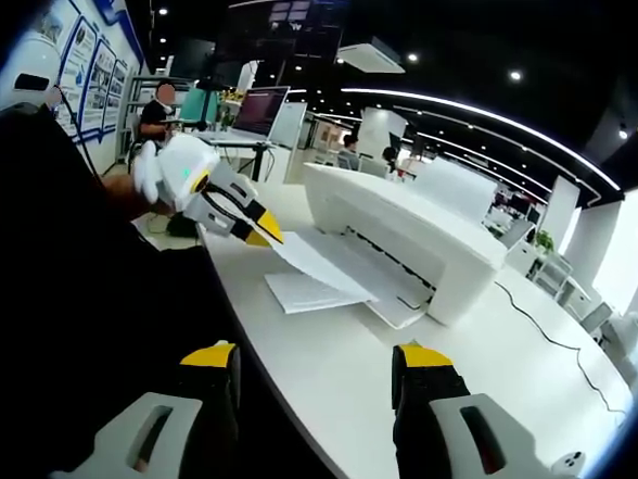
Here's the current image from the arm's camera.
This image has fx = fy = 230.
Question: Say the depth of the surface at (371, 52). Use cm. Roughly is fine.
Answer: approximately 240 cm

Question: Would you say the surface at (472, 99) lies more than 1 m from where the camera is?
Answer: yep

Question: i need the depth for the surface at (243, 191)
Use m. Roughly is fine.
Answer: approximately 0.26 m

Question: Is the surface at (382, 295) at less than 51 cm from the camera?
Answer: yep

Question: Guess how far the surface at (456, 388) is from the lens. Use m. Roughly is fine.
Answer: approximately 0.06 m

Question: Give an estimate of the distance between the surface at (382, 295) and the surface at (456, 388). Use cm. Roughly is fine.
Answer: approximately 27 cm

